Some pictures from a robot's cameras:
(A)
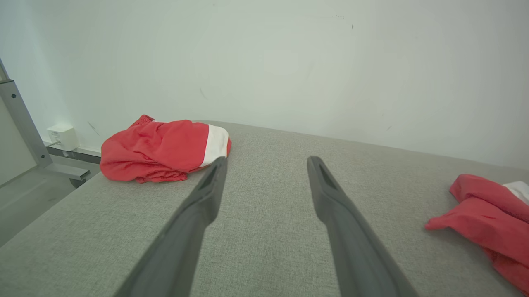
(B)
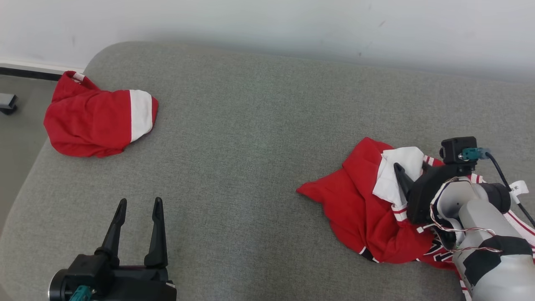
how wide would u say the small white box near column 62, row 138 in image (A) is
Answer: 0.096 m
